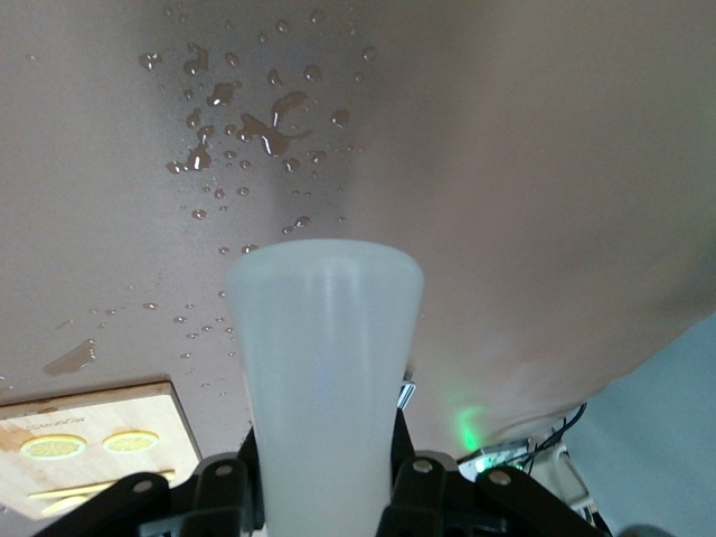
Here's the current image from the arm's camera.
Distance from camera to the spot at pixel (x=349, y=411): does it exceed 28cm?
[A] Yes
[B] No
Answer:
[B] No
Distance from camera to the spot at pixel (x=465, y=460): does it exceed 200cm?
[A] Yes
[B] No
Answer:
[B] No
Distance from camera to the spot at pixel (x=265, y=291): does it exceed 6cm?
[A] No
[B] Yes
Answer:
[B] Yes
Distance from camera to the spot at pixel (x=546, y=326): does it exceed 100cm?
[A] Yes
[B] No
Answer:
[B] No
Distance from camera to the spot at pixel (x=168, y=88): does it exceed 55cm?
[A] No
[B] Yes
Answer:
[A] No
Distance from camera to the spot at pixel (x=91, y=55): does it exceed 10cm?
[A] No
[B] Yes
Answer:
[B] Yes
